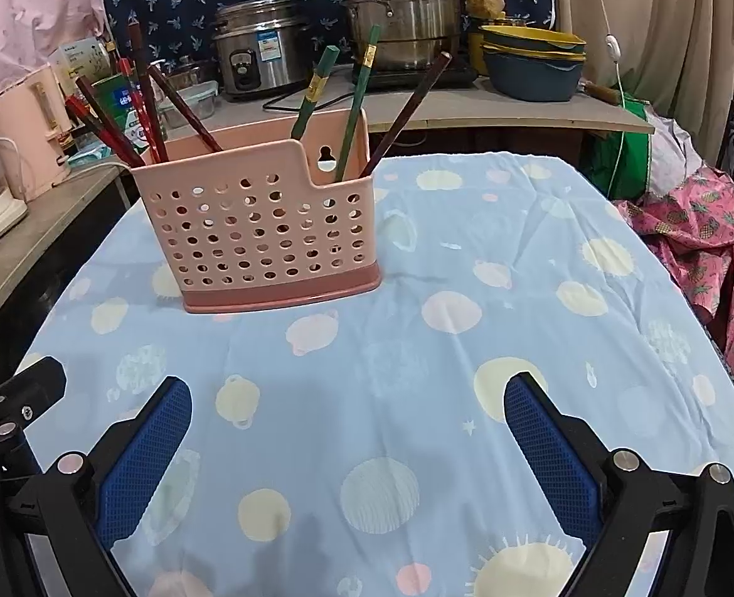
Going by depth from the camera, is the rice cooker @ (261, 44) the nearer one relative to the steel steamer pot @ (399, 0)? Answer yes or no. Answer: No
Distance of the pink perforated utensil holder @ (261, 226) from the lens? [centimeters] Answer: Around 28.5 centimeters
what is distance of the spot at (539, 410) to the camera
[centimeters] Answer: Around 9.2 centimeters
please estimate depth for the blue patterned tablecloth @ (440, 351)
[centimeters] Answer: Around 28.3 centimeters
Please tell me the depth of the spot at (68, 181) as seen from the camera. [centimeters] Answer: Around 57.7 centimeters
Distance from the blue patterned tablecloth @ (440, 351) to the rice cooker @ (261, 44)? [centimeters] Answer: Around 84.4 centimeters
